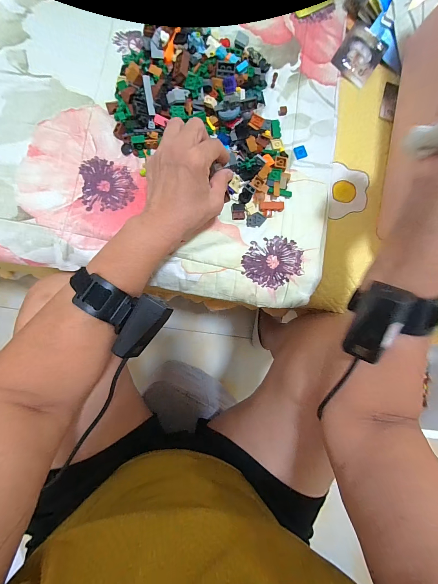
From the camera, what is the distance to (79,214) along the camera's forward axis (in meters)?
0.328

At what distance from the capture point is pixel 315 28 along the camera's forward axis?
0.374 metres

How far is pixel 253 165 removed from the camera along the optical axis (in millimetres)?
344

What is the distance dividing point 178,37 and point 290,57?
0.154m

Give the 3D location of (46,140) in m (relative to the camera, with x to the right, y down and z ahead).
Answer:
(-0.217, -0.190, 0.332)

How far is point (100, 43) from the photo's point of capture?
0.352m

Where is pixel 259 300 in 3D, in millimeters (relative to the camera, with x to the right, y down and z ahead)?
(56, 12, 366)

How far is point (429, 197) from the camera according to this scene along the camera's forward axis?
20.6cm

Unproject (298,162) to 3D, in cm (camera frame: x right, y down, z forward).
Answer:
(10.9, -17.8, 36.3)

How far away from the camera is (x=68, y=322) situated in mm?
251

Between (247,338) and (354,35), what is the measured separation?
0.675 m

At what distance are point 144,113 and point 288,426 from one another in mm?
448

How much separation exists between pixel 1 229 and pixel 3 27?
0.254 metres

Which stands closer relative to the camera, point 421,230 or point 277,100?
point 421,230

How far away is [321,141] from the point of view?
36.7 centimetres

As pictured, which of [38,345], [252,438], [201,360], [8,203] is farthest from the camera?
[201,360]

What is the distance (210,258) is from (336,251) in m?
0.178

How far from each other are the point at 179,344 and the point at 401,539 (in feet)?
2.128

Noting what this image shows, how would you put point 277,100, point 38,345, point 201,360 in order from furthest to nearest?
point 201,360
point 277,100
point 38,345

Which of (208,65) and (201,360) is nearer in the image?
(208,65)

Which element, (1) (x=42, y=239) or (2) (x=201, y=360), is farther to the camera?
(2) (x=201, y=360)

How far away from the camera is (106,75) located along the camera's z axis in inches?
13.68

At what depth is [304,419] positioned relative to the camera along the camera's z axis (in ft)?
1.140
